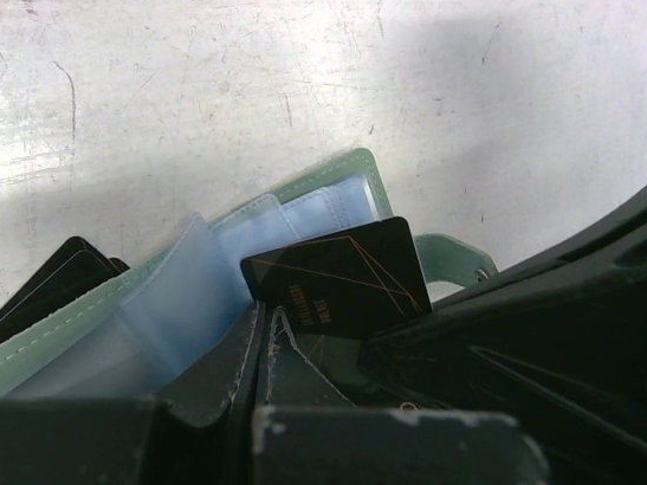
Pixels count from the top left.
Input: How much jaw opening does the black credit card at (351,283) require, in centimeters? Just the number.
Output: 3.2
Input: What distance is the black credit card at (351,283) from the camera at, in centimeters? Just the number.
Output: 13.5
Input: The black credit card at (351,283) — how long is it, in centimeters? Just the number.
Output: 4.5
